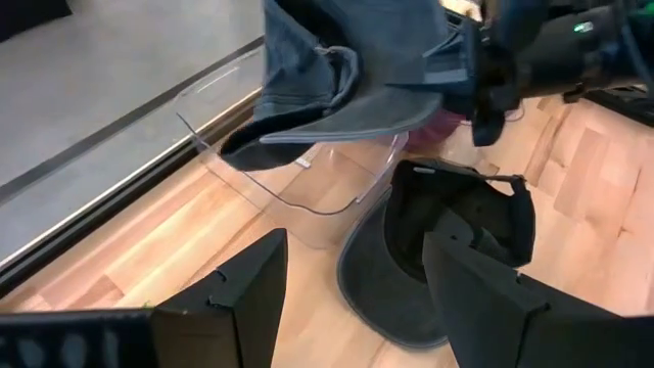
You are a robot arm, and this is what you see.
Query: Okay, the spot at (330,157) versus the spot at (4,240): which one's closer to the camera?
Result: The spot at (330,157).
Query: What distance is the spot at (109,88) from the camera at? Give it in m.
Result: 1.858 m.
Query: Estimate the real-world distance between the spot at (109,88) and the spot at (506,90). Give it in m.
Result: 2.177 m.
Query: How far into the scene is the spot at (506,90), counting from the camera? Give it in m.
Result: 0.247 m.
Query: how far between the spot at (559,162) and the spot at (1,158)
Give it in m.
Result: 2.179 m.
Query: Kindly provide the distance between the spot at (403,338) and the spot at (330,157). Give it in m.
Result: 0.263 m.
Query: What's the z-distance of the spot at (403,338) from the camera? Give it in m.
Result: 0.346 m.
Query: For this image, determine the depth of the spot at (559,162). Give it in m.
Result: 0.522 m.
